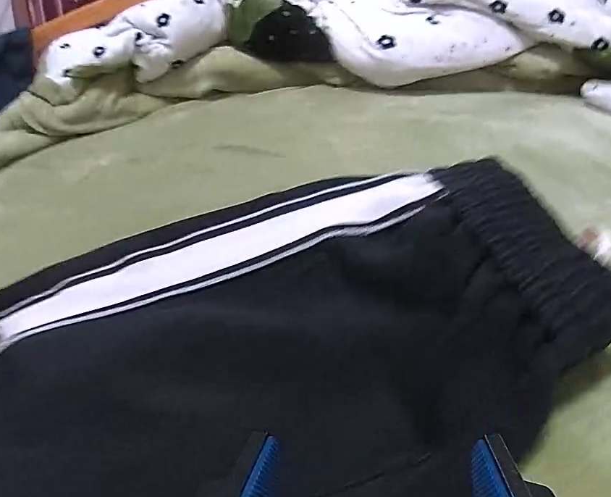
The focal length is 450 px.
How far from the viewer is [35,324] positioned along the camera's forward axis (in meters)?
0.261

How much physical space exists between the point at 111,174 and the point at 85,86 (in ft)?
1.047

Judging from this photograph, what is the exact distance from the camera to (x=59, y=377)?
220mm

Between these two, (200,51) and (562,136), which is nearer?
(562,136)

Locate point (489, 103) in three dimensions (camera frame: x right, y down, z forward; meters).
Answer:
(0.246, -0.212, 0.565)

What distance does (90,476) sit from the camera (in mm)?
177

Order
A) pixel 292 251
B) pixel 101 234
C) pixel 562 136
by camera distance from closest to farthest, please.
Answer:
pixel 292 251 < pixel 101 234 < pixel 562 136

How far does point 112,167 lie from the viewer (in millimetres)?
554

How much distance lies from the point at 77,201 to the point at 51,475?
37.8 cm

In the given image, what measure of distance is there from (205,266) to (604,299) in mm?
223

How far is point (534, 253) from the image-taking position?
19.8 cm

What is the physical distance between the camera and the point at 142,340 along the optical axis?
0.750 ft

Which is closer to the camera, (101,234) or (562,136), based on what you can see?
(101,234)

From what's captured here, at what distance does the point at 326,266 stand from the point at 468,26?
537 millimetres

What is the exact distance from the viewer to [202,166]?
0.484 metres

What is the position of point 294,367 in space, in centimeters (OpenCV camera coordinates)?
(-0.6, 5.6, 20.6)

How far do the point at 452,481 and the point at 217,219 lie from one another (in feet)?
0.738

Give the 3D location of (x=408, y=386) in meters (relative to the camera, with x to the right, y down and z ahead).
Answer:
(0.046, 0.061, 0.189)

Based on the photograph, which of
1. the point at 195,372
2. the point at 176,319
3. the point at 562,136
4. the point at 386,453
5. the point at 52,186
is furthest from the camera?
the point at 52,186

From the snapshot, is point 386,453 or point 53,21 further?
point 53,21

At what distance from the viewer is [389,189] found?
279mm

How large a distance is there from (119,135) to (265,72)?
0.842 ft

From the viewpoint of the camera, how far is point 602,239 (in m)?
0.223
